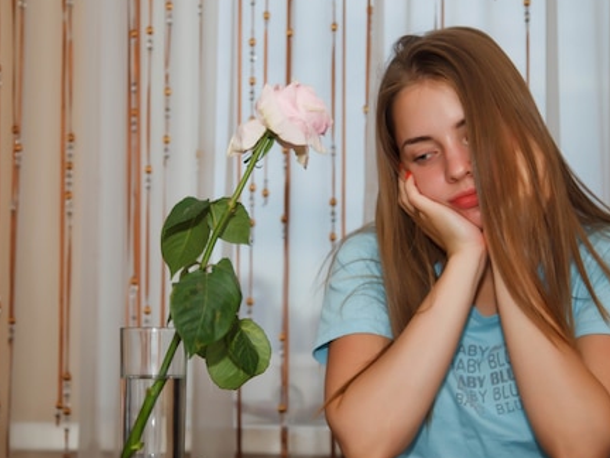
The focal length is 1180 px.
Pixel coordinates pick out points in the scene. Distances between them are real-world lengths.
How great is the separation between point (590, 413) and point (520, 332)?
5.2 inches

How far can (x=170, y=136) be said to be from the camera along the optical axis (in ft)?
8.24

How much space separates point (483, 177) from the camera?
5.10 feet

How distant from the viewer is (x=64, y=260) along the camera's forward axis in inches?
101

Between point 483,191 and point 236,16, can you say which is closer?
point 483,191

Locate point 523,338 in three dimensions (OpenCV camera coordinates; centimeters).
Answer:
(27, 14, 147)

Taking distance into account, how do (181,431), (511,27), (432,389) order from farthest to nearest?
1. (511,27)
2. (432,389)
3. (181,431)

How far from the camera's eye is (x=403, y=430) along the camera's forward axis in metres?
1.44

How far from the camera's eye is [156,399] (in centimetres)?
99

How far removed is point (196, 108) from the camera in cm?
251

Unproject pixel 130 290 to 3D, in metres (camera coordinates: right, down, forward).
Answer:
(-0.37, 0.13, 2.50)

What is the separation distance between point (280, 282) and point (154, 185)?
341 mm

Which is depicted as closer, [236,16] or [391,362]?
[391,362]

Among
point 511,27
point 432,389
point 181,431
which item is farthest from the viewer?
point 511,27

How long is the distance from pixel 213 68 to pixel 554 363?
1261mm

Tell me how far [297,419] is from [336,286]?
31.4 inches

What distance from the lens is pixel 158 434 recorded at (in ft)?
3.35

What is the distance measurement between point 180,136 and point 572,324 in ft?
3.87

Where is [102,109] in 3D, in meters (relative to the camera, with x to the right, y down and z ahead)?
(-0.43, -0.25, 2.52)

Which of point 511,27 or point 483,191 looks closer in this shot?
point 483,191

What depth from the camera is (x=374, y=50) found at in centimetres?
246

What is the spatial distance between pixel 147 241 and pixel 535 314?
3.95 ft

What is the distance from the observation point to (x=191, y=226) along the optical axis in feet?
3.41
